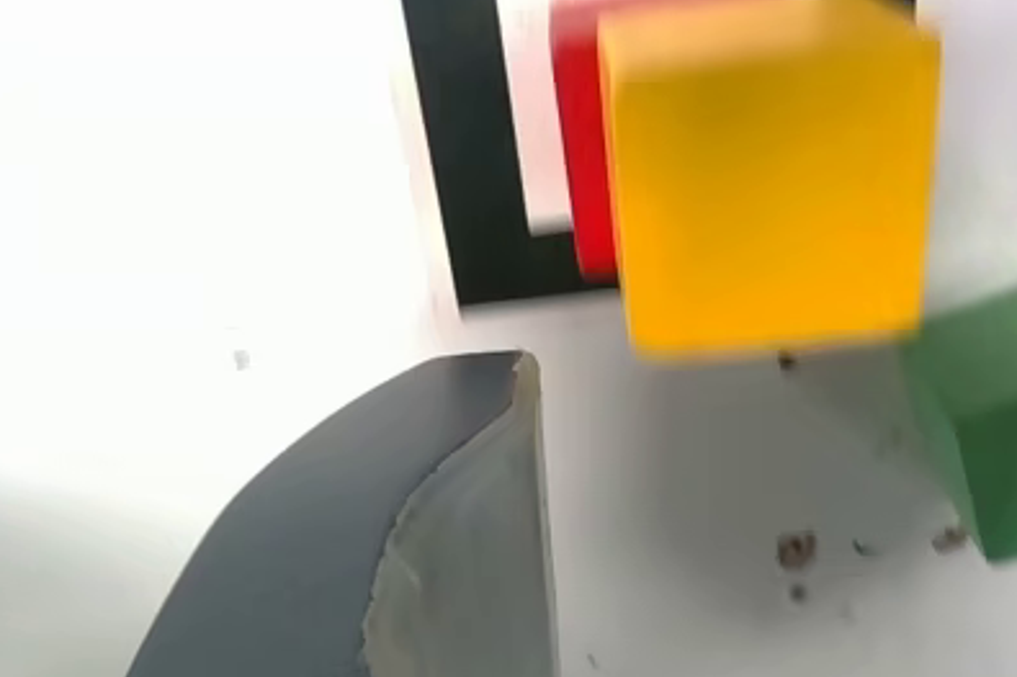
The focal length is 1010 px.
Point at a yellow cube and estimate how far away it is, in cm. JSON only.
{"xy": [771, 119], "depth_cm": 12.1}
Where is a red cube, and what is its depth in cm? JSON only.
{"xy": [575, 21], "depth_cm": 17.2}
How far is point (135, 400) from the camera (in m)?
0.240
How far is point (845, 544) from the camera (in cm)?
25.9
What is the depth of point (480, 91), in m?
0.201
